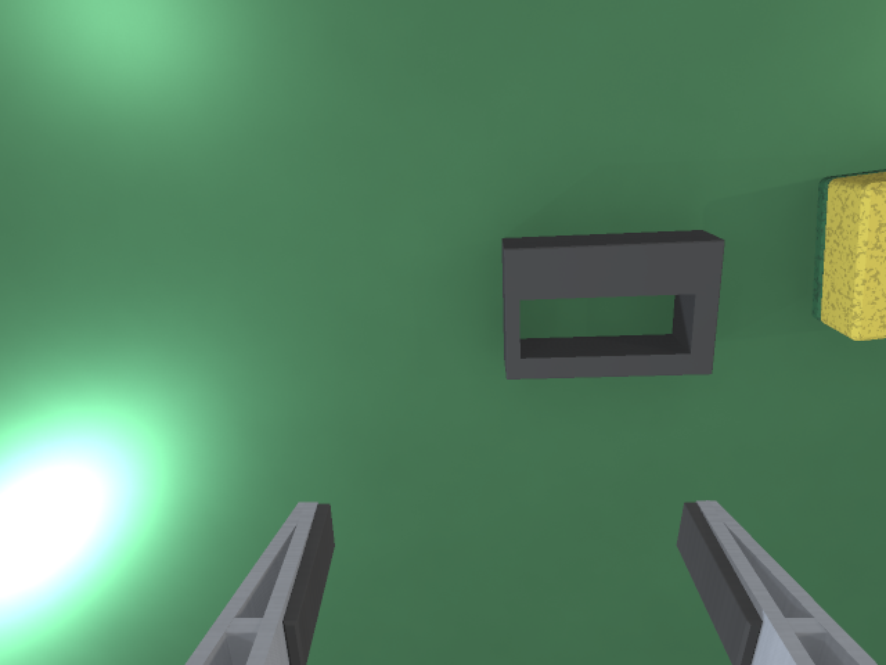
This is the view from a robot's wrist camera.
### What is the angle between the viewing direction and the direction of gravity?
19°

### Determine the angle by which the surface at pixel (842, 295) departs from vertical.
0°

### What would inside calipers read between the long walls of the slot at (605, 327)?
24 millimetres

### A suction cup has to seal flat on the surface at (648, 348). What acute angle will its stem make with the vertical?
89°

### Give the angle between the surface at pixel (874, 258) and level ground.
0°

